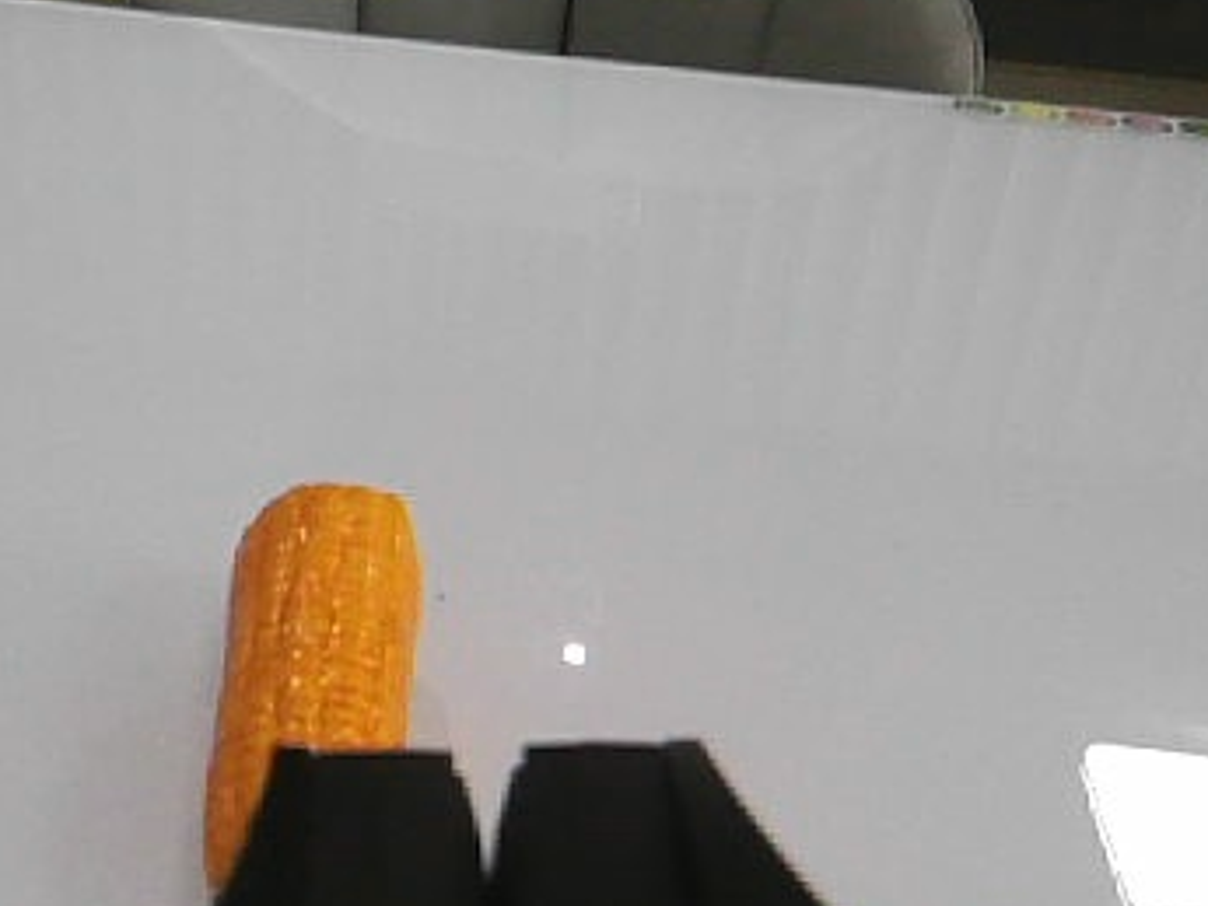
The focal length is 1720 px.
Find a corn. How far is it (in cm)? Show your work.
Pixel: (320, 645)
Edge pixels: (224, 678), (408, 702)
Size in the image = sqrt((408 - 224)^2 + (702 - 678)^2) = 186 px
Actual size ≈ 3.8 cm
Distance = focal length * actual size / size in the image = 1720 * 3.8 / 186 = 35.1 cm
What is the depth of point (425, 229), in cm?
66.5
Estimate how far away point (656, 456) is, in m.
0.521
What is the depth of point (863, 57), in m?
0.931
